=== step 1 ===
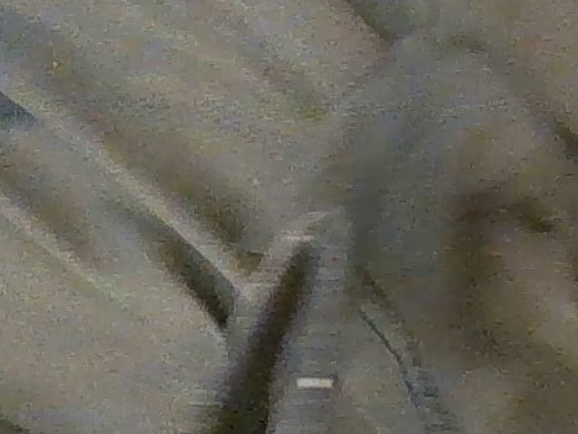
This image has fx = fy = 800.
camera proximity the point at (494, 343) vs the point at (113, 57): The point at (494, 343)
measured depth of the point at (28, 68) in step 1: 7.9 inches
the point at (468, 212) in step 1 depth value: 6.3 inches
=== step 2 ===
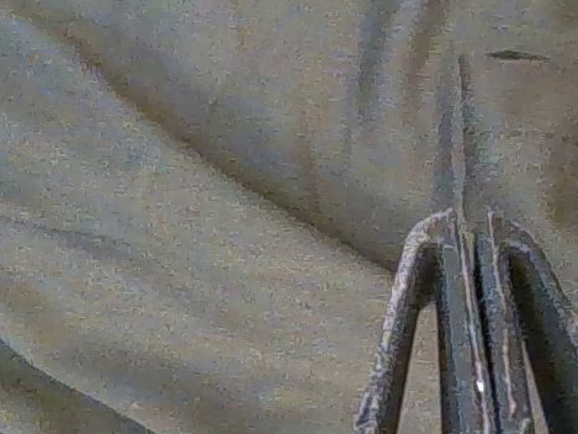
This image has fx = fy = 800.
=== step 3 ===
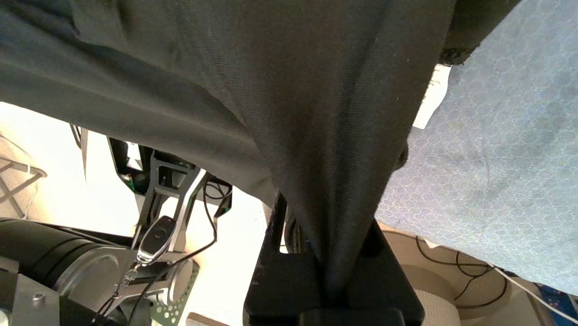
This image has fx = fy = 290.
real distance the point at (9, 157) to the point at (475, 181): 68.0 inches
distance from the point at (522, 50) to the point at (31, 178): 66.5 inches
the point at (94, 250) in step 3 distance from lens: 15.4 inches
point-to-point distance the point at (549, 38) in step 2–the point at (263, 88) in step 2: 3.0 inches
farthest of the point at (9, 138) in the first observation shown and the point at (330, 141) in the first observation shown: The point at (9, 138) in the first observation shown
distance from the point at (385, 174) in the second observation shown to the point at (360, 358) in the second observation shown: 1.9 inches
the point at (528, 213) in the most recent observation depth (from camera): 7.1 inches
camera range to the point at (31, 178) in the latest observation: 49.8 inches
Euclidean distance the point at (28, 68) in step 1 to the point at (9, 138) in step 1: 0.7 inches
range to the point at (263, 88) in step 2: 8.4 inches
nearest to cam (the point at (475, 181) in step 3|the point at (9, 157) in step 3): The point at (475, 181) in step 3
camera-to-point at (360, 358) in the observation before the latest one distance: 8.1 inches
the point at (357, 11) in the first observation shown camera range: 7.3 inches
